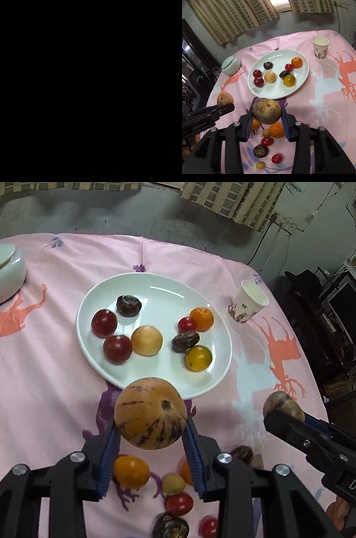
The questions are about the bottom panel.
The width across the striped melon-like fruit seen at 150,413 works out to 4 centimeters.
